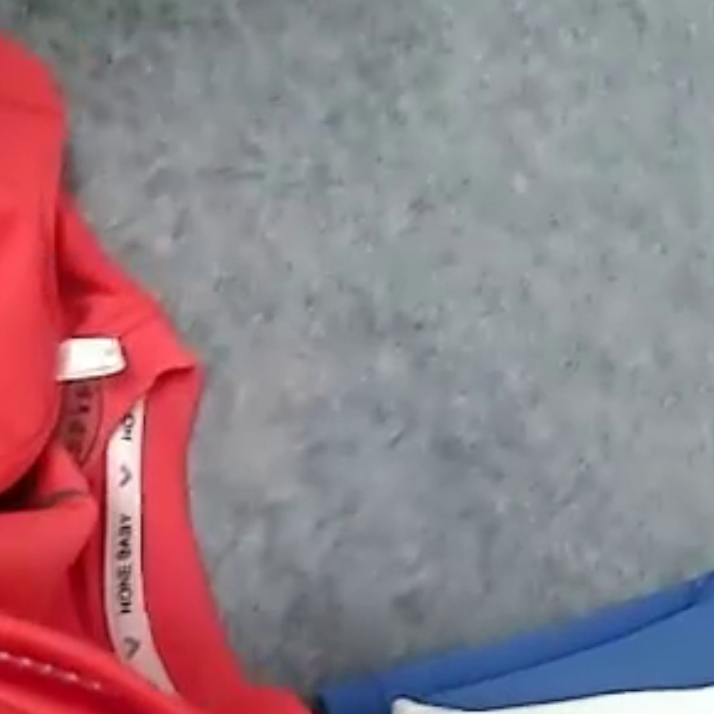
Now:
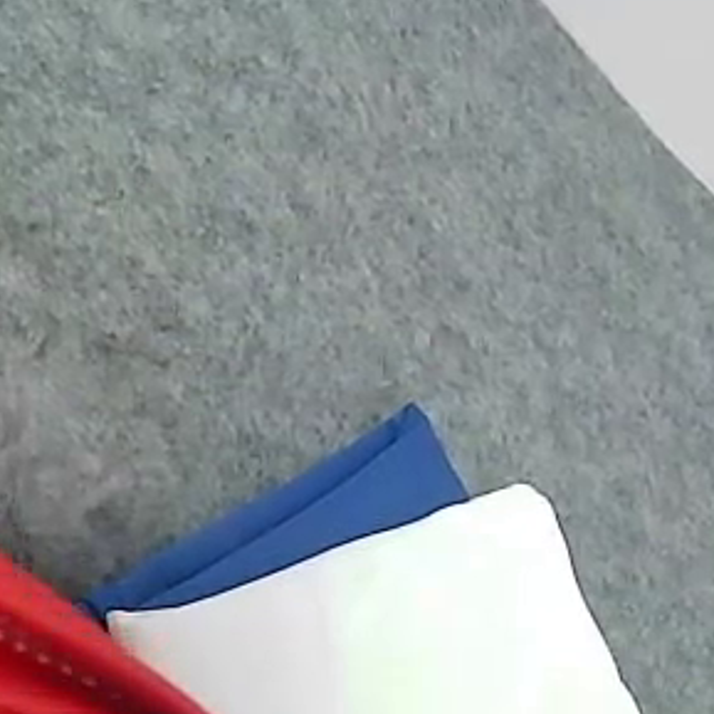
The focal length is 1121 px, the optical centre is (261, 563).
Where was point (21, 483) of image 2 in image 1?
[343, 555]
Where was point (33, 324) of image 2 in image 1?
[395, 414]
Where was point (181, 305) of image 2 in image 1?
[528, 425]
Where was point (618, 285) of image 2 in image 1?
out of view
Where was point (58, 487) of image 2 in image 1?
[374, 567]
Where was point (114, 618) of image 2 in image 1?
[401, 707]
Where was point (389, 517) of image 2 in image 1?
[668, 678]
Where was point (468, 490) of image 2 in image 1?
out of view
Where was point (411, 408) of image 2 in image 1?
out of view
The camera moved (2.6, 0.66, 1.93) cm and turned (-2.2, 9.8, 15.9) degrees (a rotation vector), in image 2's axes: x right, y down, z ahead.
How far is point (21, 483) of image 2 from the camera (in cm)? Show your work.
Same point in image 1: (343, 555)
Lens distortion: small
With the camera's turn undone = (343, 555) rotated by (2.2, -9.8, -15.9) degrees = (142, 517)
Parallax in x = 142 - 21 = 121 px
Pixels from centre = 142 - 261 = -119 px
Depth = (focal length · move right - pixels from centre · move ahead) / parallax = (1121 · 2.6 - (-119) · 1.93) / 121 = (2914.6 - (-229.67)) / 121 = 3144.27 / 121 = 26.0 cm
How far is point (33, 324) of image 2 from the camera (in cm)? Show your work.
Same point in image 1: (395, 414)
Lens distortion: small
With the camera's turn undone = (395, 414) rotated by (2.2, -9.8, -15.9) degrees = (153, 366)
Parallax in x = 153 - 33 = 120 px
Pixels from centre = 153 - 261 = -108 px
Depth = (focal length · move right - pixels from centre · move ahead) / parallax = (1121 · 2.6 - (-108) · 1.93) / 120 = (2914.6 - (-208.44)) / 120 = 3123.04 / 120 = 26.0 cm
